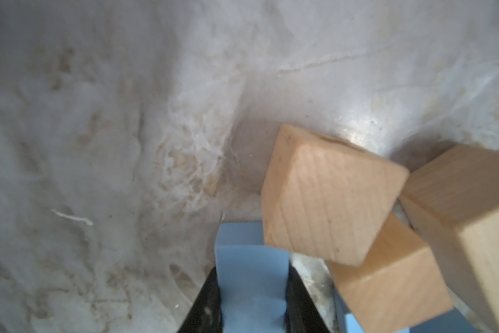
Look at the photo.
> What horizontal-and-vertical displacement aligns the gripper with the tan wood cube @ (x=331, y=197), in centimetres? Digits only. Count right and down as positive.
[1.9, -5.9]
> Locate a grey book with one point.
Grey book not found.
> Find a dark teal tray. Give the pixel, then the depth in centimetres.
Not in frame.
